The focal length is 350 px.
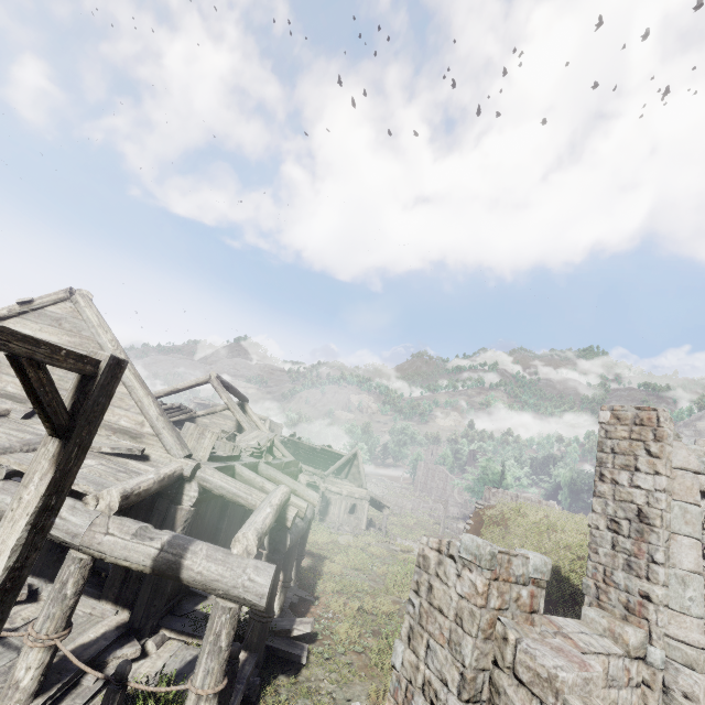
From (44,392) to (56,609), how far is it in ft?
13.1

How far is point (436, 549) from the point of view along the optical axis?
5.29m

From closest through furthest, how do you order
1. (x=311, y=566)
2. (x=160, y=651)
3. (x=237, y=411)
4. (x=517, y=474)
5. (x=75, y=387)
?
1. (x=75, y=387)
2. (x=160, y=651)
3. (x=311, y=566)
4. (x=237, y=411)
5. (x=517, y=474)

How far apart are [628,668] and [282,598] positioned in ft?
23.7

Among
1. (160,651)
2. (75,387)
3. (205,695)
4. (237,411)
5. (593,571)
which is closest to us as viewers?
(75,387)

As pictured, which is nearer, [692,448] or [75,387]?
[75,387]

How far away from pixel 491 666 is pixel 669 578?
4849 mm

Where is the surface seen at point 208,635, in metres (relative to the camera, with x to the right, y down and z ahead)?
(-2.02, 3.98, 4.96)

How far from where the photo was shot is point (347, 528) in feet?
92.9

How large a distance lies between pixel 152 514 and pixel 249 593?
3603 mm

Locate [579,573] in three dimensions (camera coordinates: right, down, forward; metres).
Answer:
(7.64, 7.42, 11.84)

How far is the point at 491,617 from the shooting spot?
448 cm

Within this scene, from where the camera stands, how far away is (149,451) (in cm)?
788

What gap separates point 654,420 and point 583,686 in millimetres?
5831

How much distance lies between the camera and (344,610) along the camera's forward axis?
393 inches

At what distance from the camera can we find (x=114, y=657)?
5855mm

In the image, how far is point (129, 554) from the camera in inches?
205

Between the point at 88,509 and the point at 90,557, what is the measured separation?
2.34 ft

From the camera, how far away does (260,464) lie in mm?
12195

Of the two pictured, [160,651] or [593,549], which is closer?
[160,651]

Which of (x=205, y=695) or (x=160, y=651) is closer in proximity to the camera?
(x=205, y=695)

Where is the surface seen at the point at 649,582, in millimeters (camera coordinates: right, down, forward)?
(5599, 4332, 6648)

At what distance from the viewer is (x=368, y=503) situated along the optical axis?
2959cm
